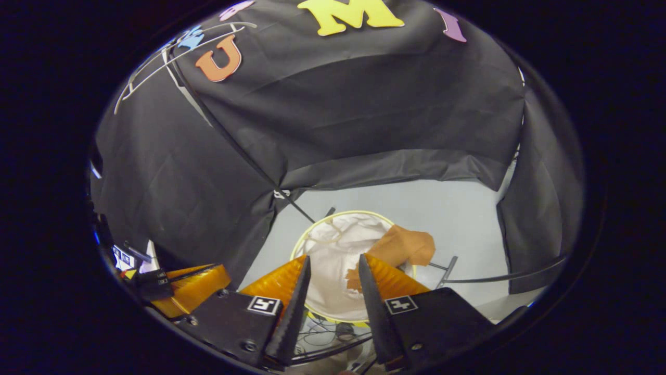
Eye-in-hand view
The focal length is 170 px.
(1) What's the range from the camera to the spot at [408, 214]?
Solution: Around 0.897 m.
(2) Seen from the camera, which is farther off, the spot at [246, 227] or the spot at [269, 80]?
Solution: The spot at [246, 227].
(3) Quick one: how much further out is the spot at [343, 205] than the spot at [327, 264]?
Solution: Around 0.568 m.
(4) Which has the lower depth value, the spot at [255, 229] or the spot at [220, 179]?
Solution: The spot at [220, 179].
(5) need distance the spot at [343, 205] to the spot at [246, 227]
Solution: Around 0.746 m.
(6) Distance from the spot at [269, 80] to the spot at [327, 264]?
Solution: Around 0.880 m.
